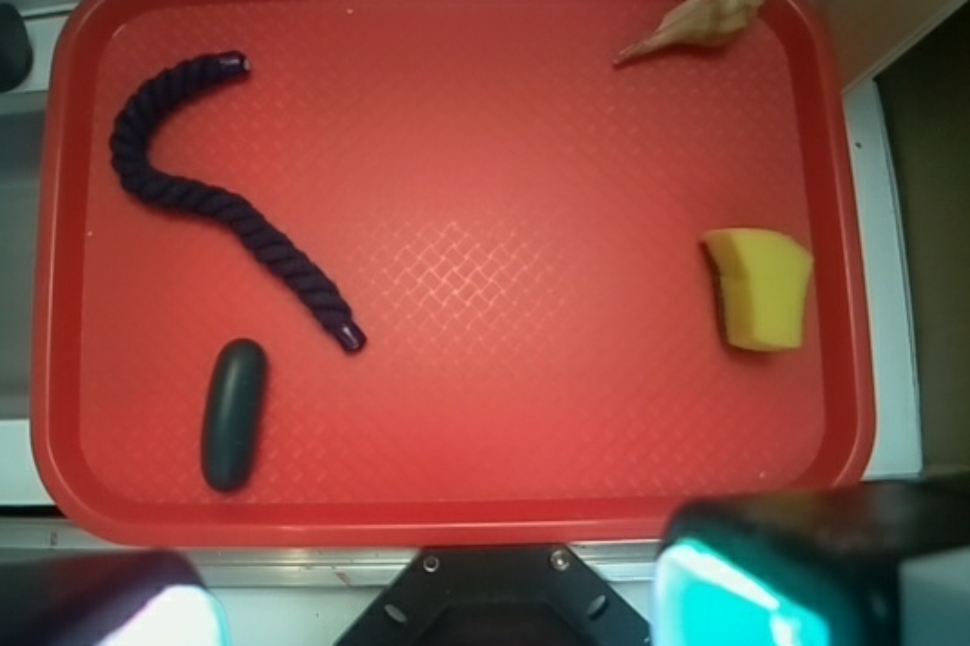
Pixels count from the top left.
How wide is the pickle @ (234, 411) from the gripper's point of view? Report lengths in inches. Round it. 1
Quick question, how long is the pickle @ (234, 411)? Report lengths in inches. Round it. 3
